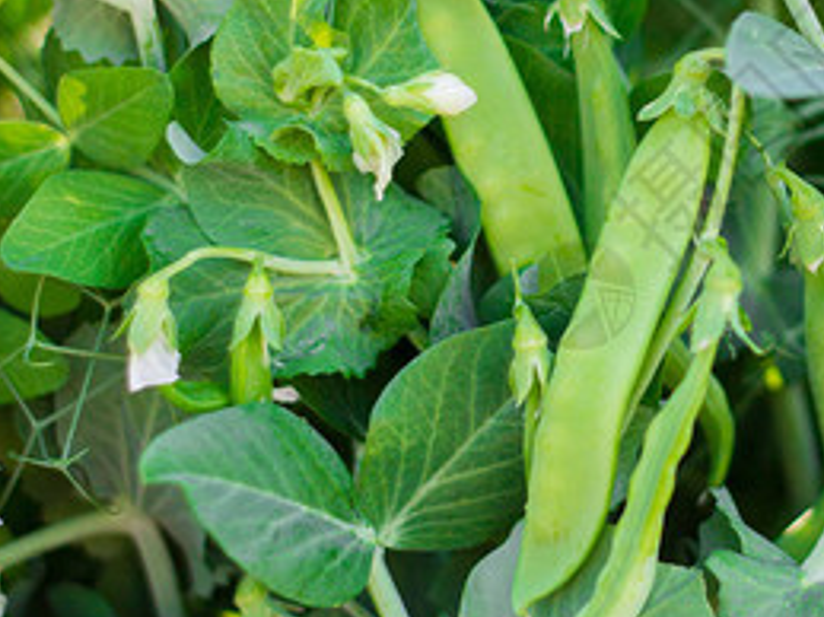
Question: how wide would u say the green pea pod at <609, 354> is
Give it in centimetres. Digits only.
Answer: 1.3

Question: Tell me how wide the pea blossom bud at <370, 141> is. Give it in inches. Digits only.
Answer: 0.3

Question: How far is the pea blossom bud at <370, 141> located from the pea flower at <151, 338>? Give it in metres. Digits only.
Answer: 0.048

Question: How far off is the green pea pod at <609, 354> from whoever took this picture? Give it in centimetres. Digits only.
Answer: 35.1

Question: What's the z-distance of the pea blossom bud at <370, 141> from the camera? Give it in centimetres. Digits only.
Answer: 35.7

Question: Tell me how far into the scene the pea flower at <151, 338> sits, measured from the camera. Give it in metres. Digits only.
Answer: 0.343

